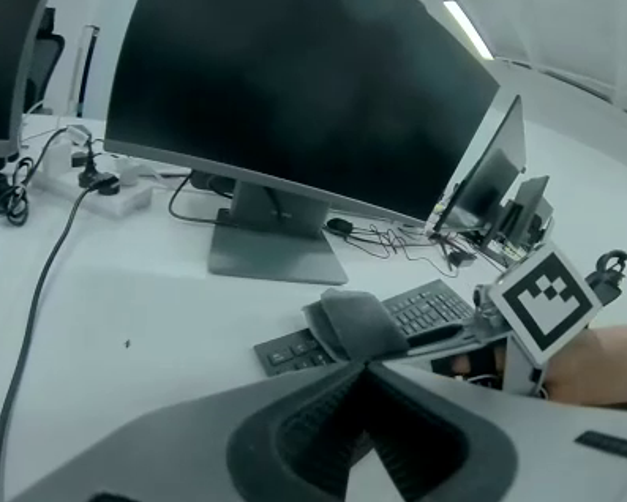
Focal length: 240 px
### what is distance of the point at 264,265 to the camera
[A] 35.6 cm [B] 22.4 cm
A

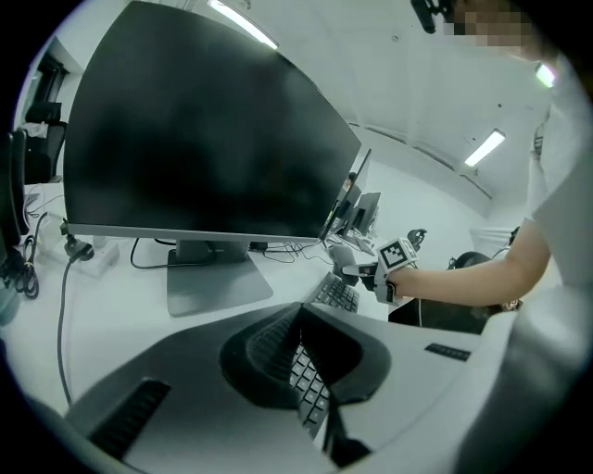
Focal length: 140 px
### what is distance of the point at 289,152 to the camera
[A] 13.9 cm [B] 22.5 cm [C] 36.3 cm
B

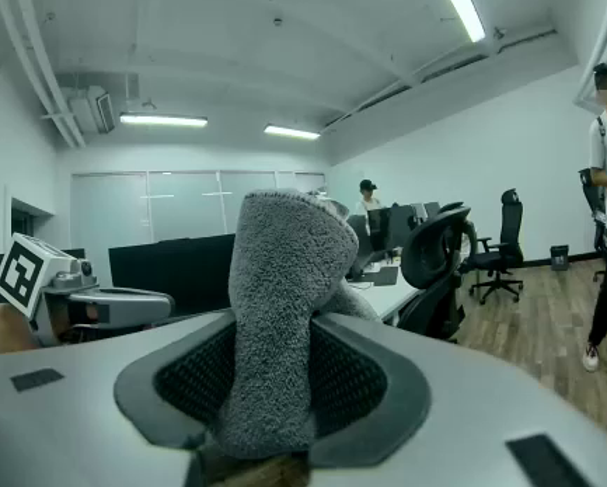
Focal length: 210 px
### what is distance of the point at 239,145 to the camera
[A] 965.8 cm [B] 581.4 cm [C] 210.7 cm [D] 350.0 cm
D

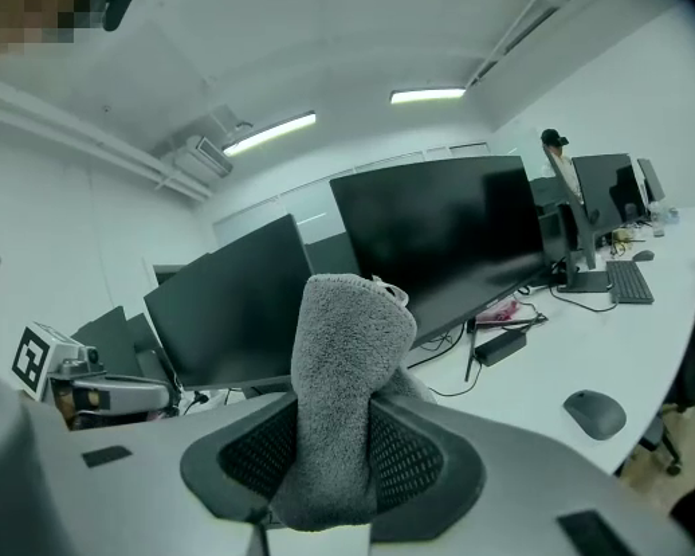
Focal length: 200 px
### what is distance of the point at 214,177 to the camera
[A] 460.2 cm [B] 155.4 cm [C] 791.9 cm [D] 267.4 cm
D

